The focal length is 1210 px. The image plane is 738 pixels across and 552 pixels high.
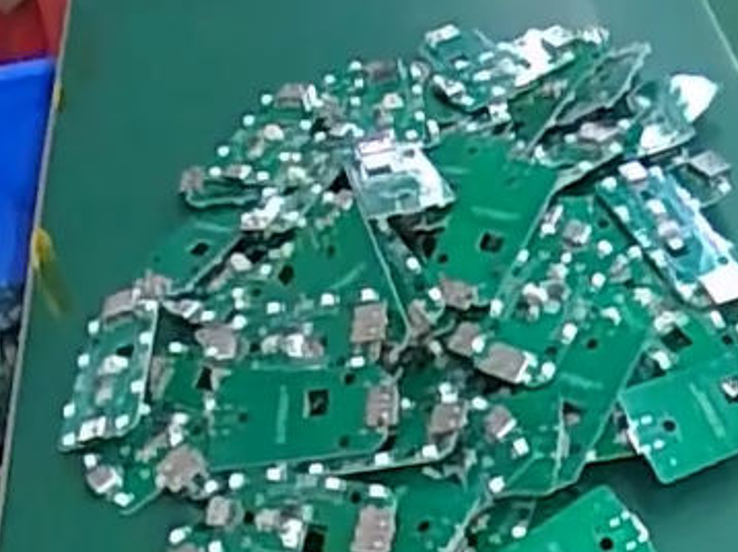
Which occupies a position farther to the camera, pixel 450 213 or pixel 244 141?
pixel 244 141

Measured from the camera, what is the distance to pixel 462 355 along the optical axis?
392 mm

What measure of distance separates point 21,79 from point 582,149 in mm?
654

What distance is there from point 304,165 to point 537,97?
9.8cm

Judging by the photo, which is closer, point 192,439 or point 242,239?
point 192,439

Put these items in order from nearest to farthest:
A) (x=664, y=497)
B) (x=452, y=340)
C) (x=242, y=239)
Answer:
1. (x=664, y=497)
2. (x=452, y=340)
3. (x=242, y=239)

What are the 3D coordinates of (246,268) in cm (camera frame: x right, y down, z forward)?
(-4.4, -0.3, 45.0)

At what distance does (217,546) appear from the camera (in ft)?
1.234

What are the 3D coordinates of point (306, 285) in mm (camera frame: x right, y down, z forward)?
(-21, 3, 421)

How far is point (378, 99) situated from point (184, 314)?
0.402 ft

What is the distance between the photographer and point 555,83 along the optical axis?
49.1cm

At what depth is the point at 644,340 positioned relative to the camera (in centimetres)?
38.0

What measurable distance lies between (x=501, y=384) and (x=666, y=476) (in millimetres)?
59

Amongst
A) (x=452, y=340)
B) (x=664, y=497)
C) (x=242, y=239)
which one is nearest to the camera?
(x=664, y=497)

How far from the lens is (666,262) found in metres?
0.404

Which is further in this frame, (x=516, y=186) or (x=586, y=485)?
(x=516, y=186)

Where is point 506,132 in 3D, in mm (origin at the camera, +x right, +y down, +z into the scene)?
(52, -55, 459)

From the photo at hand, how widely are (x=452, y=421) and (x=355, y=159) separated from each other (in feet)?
0.425

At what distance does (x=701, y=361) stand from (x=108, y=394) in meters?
0.198

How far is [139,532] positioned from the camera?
0.395 meters

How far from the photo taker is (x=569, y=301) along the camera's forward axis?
1.284 ft

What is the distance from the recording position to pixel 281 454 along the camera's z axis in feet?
1.253

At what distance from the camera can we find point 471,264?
407 mm
